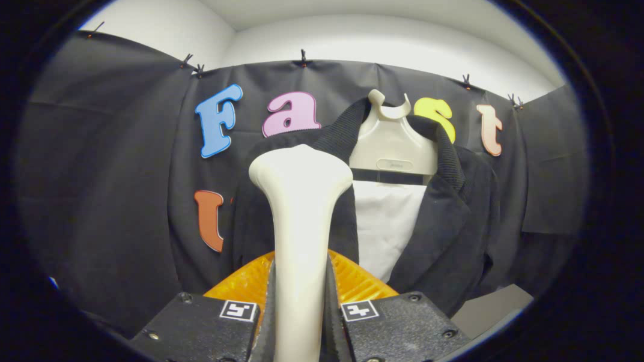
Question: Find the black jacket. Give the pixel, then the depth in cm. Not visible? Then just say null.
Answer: column 443, row 220, 18.5 centimetres

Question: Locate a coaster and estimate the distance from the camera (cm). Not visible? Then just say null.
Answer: null

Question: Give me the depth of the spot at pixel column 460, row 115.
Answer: 60.1 centimetres.

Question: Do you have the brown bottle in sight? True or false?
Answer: False.

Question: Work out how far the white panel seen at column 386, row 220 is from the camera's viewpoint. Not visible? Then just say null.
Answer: 19.7 centimetres.

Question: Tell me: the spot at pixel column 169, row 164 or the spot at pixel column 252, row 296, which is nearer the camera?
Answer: The spot at pixel column 252, row 296.

